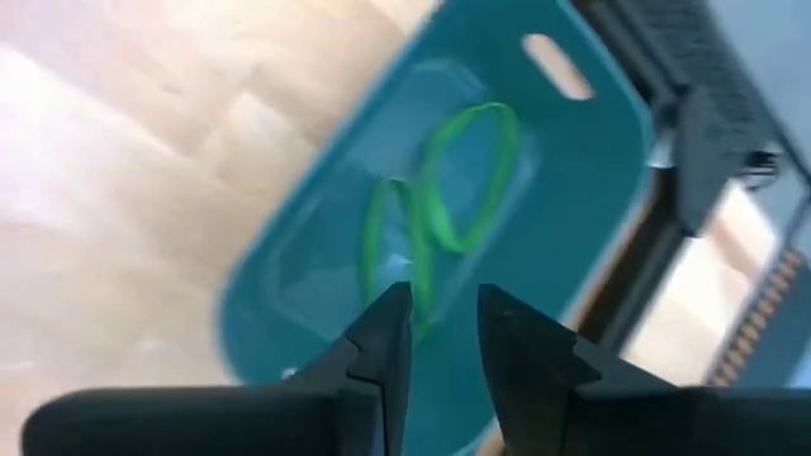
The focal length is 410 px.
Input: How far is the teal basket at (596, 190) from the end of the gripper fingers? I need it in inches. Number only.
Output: 4
